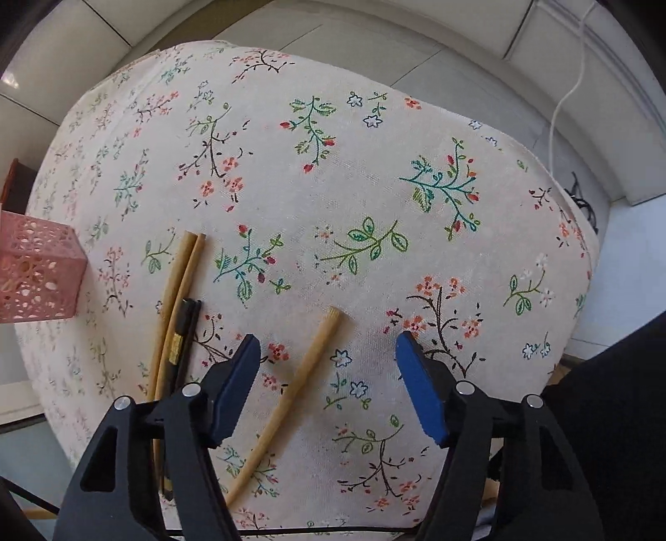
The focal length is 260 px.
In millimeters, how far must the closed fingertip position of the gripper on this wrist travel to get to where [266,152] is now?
113

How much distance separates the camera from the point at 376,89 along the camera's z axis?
0.124 meters

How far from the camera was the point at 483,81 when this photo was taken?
1.224ft

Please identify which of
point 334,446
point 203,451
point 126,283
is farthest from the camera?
point 126,283

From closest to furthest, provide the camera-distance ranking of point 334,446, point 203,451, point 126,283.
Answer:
1. point 203,451
2. point 334,446
3. point 126,283

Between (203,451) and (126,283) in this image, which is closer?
(203,451)

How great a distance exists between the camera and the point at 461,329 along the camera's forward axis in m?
0.114

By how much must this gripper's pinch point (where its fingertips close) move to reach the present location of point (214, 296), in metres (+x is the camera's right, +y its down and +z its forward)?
(-0.064, -0.025, 0.001)

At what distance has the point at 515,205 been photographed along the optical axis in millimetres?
112

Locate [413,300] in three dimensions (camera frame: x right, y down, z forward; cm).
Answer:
(4.1, 1.2, 11.8)

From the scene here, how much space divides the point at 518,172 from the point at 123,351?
292 millimetres

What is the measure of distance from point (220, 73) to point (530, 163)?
0.236 meters

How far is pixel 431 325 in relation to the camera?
11.6cm

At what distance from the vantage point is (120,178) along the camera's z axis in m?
0.148

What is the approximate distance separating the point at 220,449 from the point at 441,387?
140mm

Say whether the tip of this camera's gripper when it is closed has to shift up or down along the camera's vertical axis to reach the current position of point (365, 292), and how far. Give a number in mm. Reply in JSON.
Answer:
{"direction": "up", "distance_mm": 28}

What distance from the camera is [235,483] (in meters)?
0.123

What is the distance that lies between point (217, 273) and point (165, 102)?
0.168 metres

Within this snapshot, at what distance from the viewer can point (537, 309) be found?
10.8 cm

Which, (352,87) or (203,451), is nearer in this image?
(203,451)

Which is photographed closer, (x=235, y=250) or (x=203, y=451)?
(x=203, y=451)

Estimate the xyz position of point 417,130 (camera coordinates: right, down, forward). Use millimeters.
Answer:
(50, -81, 121)

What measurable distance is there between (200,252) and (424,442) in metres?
0.165

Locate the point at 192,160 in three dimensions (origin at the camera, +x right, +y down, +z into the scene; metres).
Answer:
(-0.089, -0.075, 0.138)

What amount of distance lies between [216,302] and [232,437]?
84 millimetres

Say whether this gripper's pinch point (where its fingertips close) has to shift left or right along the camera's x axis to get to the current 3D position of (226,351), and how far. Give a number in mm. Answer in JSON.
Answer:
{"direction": "left", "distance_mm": 57}

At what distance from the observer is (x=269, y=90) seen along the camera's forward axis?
0.440 ft
